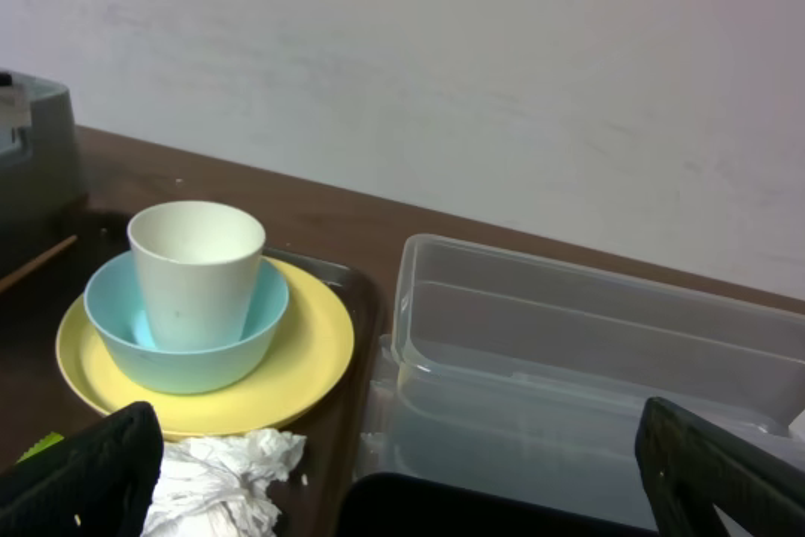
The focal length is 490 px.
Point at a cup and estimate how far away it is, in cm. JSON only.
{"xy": [196, 239], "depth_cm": 30.5}
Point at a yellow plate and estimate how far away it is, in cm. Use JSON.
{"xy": [263, 402], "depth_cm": 29.0}
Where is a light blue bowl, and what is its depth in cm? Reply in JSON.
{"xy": [170, 372], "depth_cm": 27.5}
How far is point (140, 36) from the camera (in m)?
0.555
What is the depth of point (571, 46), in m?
0.504
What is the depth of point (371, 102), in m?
0.558
